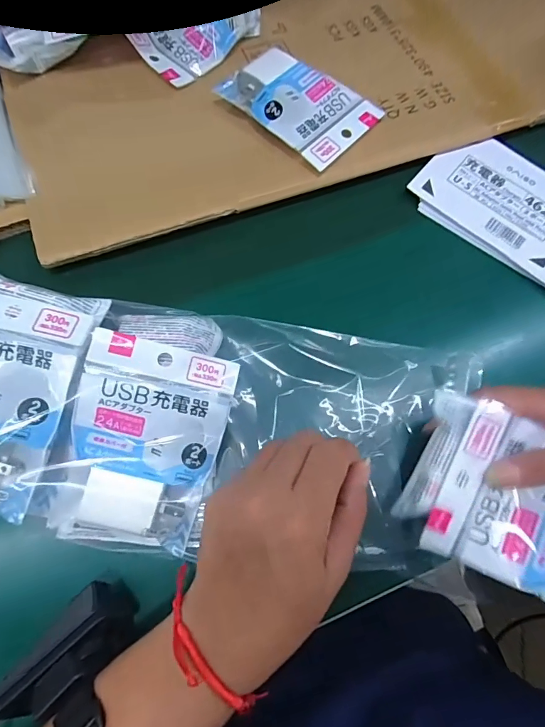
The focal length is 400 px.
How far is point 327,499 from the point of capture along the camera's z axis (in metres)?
0.191

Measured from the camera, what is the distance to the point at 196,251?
13.81 inches

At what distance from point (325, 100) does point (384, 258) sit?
0.498 feet

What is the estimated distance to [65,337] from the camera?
257mm

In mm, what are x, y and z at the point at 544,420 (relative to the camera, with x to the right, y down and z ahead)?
(170, 36, 253)

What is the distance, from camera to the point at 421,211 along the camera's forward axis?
37.3 cm

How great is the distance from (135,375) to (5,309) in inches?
3.64

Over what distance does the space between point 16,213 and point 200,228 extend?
155 mm

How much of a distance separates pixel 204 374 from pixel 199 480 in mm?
70

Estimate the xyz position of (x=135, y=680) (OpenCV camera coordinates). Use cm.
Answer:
(-6.9, 16.0, 20.4)

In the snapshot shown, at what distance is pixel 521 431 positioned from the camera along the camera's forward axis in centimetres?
25.3

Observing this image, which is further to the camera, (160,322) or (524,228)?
(524,228)

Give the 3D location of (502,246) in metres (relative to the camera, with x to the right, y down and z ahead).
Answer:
(0.203, -0.103, 0.357)

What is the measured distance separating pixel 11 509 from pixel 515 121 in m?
0.524

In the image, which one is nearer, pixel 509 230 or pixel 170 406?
pixel 170 406

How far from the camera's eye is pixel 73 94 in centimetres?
38.6

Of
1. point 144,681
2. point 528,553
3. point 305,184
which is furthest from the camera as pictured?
point 305,184

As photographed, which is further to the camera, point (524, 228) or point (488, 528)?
point (524, 228)

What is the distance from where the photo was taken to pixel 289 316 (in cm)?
38.0

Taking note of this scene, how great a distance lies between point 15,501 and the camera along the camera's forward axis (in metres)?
0.242

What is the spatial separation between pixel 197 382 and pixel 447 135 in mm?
337

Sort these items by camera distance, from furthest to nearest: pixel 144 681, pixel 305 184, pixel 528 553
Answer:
pixel 305 184 > pixel 528 553 > pixel 144 681

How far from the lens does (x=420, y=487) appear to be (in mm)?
260
